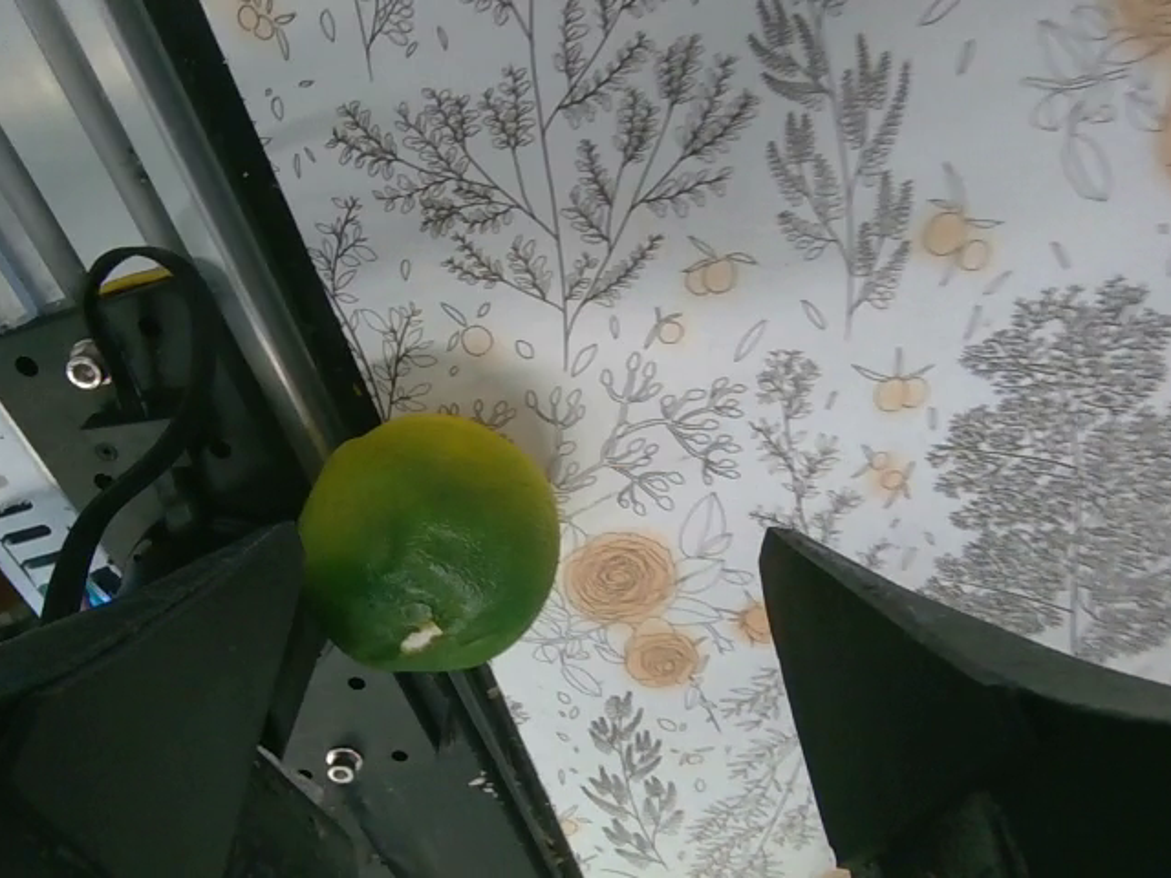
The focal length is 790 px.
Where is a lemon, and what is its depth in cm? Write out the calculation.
Pixel: (430, 507)
Endpoints: (429, 416), (429, 670)
Size in pixels = 670 - 416 = 254 px
Real size ~ 6.2 cm
Distance = focal length * real size / size in pixels = 790 * 6.2 / 254 = 19.3 cm
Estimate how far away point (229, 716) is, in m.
0.115
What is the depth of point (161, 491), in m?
0.246
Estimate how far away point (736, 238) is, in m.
0.210
